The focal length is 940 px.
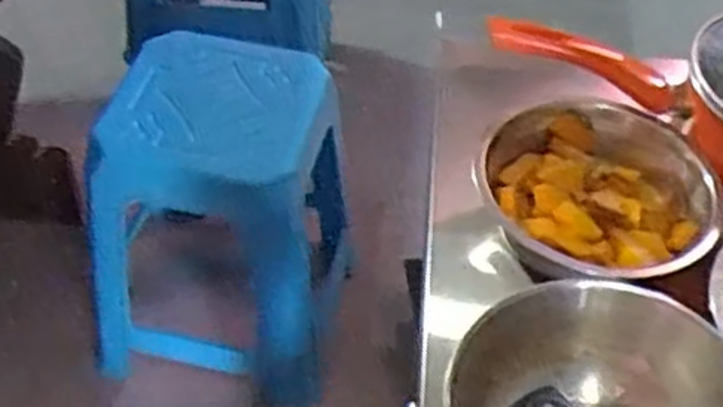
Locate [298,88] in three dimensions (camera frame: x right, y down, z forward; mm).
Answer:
(-87, -158, 1290)

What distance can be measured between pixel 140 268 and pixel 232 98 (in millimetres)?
507

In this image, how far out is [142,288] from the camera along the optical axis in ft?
5.419

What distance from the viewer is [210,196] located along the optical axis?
4.102 ft

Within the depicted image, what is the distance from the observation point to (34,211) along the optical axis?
171.1 centimetres

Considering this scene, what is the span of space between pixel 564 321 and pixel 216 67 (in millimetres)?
821

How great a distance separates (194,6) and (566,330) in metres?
1.489

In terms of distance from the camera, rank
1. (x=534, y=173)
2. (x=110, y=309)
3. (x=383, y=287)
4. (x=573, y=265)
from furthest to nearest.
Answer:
1. (x=383, y=287)
2. (x=110, y=309)
3. (x=534, y=173)
4. (x=573, y=265)

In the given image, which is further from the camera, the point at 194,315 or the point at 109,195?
the point at 194,315

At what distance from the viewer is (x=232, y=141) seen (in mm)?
1235

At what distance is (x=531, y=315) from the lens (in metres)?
0.594

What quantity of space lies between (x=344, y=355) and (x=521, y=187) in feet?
3.036

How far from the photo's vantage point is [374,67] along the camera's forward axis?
202.0 centimetres

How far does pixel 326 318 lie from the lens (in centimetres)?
159.2

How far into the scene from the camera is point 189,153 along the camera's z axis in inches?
48.37

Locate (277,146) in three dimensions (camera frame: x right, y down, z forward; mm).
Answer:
(-110, -75, 1233)

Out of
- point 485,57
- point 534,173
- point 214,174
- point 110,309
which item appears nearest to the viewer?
point 534,173

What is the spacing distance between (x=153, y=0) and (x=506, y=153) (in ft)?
4.461

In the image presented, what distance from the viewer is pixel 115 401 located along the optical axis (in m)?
1.485

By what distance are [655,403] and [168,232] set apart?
3.858 feet

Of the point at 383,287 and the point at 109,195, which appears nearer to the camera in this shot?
the point at 109,195

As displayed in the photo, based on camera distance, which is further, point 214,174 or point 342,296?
point 342,296

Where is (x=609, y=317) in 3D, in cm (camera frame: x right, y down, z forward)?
(15.3, 7.0, 58.2)
